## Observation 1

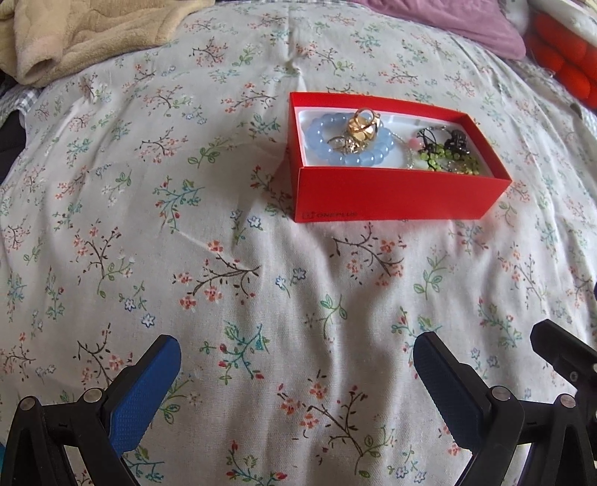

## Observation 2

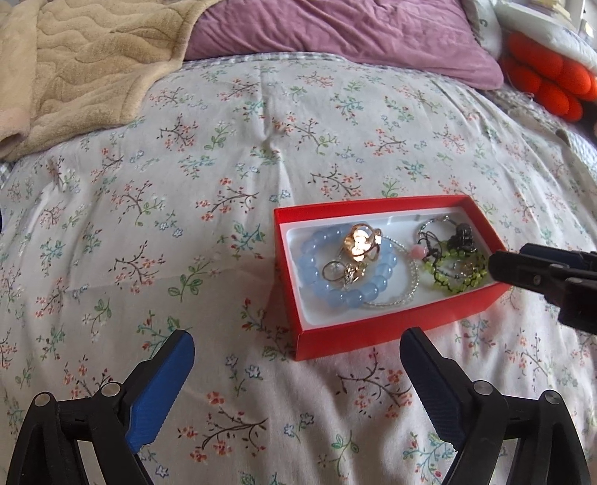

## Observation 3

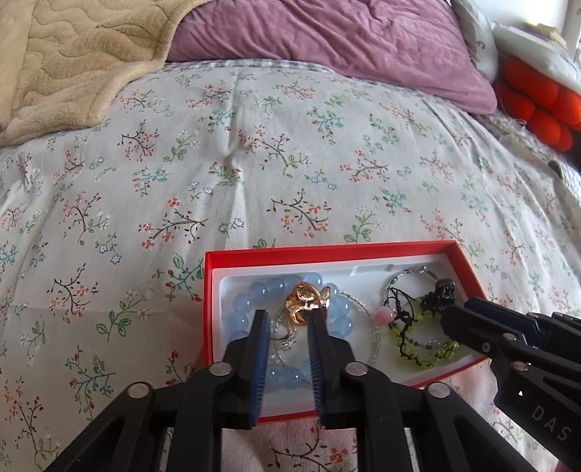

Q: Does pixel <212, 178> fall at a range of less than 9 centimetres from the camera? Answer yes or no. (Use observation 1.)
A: no
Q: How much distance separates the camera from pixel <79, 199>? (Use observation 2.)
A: 28.6 centimetres
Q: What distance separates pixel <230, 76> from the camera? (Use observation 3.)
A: 33.4 centimetres
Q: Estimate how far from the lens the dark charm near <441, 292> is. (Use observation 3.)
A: 15.5 centimetres
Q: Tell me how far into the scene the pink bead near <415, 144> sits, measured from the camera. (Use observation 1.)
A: 20.4 centimetres
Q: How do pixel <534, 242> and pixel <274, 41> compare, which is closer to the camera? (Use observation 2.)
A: pixel <534, 242>
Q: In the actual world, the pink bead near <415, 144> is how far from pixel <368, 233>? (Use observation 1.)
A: 9.0 centimetres
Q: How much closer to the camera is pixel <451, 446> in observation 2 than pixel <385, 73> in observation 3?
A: 31.5 centimetres
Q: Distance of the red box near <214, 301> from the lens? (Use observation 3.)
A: 14.1 centimetres
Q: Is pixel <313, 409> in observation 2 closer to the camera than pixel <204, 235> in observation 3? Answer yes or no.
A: yes
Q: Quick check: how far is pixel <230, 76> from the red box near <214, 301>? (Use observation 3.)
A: 34.5 centimetres
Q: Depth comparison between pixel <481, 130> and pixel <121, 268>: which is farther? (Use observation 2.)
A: pixel <481, 130>
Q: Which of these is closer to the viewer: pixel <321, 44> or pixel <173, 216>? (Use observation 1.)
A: pixel <173, 216>
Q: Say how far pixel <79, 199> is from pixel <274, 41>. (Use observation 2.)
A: 47.6 centimetres
